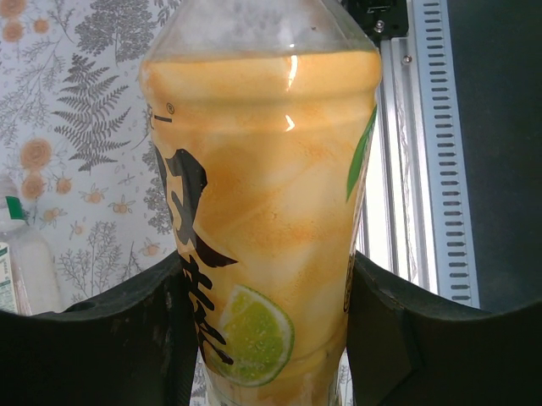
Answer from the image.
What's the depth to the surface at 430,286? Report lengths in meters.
0.349 meters
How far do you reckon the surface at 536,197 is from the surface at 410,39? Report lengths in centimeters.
22.8 centimeters
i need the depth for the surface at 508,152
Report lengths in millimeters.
364 millimeters
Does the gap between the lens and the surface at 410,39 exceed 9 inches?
yes
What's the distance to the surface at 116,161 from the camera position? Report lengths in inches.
15.5 inches
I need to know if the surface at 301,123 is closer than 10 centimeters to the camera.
yes
